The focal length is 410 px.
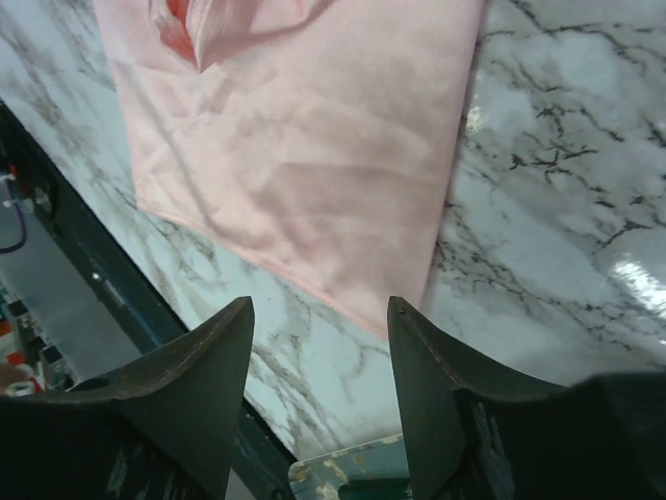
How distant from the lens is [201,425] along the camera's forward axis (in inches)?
3.66

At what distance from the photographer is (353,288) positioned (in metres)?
0.223

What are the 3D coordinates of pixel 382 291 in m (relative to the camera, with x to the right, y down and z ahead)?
(0.024, 0.020, 0.211)

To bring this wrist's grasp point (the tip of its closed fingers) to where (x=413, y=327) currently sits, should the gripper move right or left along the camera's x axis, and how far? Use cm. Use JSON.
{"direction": "right", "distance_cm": 2.7}

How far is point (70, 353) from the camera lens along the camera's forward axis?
72.7 centimetres

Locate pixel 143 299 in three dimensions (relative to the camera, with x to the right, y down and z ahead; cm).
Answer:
(-19.8, 4.9, 41.7)

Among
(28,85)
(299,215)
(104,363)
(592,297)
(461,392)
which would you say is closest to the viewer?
(461,392)

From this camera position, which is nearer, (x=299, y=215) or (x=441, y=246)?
(x=441, y=246)

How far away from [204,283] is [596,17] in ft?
0.948

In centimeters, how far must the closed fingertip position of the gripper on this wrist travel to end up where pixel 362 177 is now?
6.9

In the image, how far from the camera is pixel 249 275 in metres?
0.280

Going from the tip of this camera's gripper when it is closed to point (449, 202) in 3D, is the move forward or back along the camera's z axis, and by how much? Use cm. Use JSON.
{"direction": "forward", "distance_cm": 1.9}

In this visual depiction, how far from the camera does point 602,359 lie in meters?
0.157

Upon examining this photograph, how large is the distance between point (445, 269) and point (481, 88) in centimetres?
7.7

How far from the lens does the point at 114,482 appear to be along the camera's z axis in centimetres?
6.2

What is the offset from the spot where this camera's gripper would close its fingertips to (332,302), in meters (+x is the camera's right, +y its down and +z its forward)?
(0.004, 0.010, 0.089)

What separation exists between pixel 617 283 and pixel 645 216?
0.026 m

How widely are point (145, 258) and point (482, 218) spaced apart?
1.025ft

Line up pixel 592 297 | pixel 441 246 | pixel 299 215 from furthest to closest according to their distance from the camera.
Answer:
pixel 299 215 > pixel 441 246 > pixel 592 297

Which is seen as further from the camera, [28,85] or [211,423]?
[28,85]

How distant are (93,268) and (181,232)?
0.218m

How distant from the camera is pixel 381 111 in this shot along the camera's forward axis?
16.9 centimetres

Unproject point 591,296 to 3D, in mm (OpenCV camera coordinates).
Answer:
(94, 16, 149)

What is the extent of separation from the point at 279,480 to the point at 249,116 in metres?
0.348

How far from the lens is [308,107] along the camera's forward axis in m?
0.189

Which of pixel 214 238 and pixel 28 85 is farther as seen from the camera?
pixel 28 85

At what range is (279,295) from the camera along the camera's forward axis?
0.878 ft
